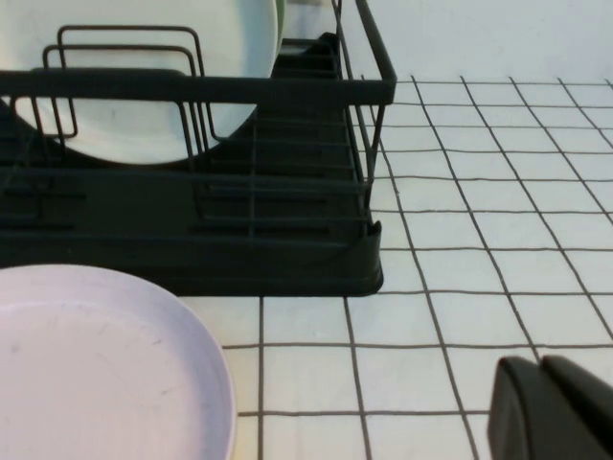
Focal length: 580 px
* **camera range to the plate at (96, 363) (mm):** 283
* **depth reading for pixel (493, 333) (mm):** 322
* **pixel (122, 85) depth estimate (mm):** 250
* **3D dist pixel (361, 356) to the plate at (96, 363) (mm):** 132
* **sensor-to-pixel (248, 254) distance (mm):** 323
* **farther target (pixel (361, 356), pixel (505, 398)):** pixel (361, 356)
